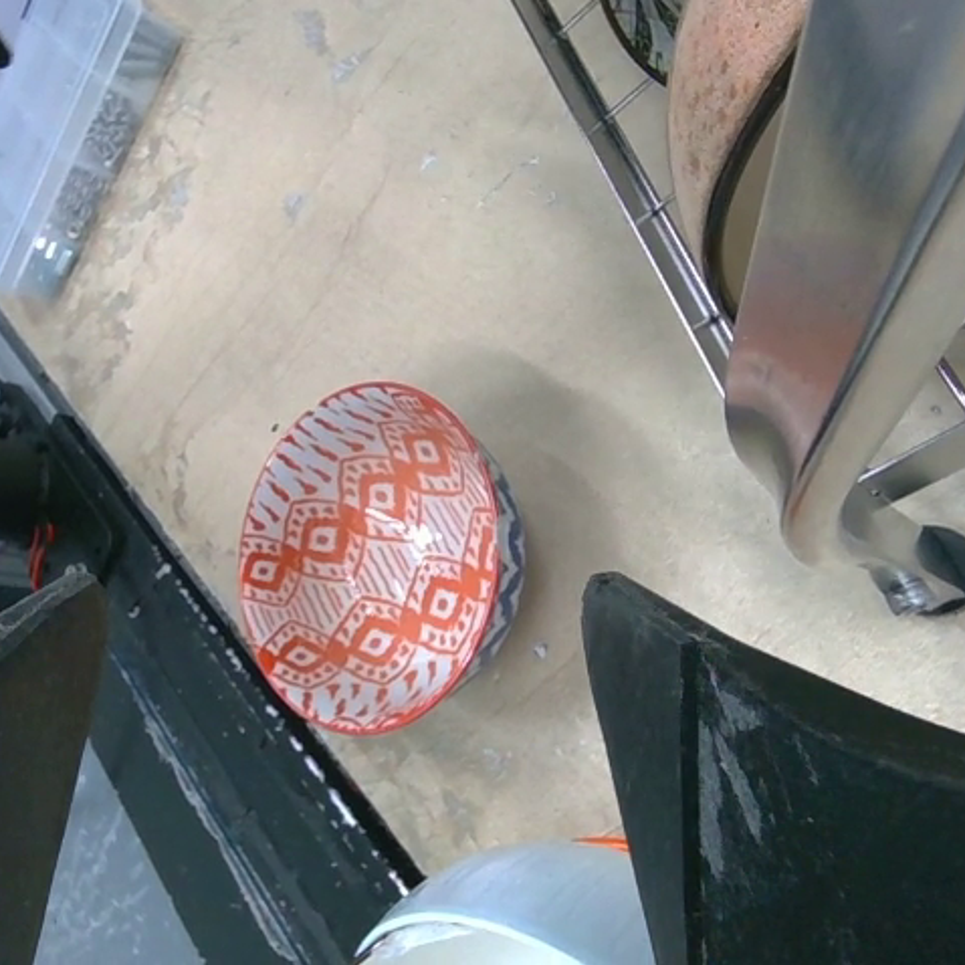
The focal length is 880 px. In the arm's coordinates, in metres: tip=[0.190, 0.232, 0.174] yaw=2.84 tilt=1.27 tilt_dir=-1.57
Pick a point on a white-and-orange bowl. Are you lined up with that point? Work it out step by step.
White-and-orange bowl: pixel (382, 523)
Where the gripper would land if it went straight down: (729, 643)
Gap right in the picture ≈ -0.123 m
Gap up in the picture ≈ 0.054 m
Picture right, in the arm's axes = (cos(yaw), sin(yaw)) = (cos(2.84), sin(2.84)) = (-0.955, 0.297)
Picture up, in the arm's axes = (-sin(yaw), cos(yaw)) = (-0.297, -0.955)
Move = gap right * picture right + gap up * picture up = -0.123 * (-0.955, 0.297) + 0.054 * (-0.297, -0.955) = (0.101, -0.088) m
New position = tip + move = (0.190, 0.232) + (0.101, -0.088) = (0.291, 0.144) m
Distance to move = sqrt(0.101^2 + (-0.088)^2) = 0.134 m
Lined up (within 0.02 m)? 0.134 >= 0.02, so no
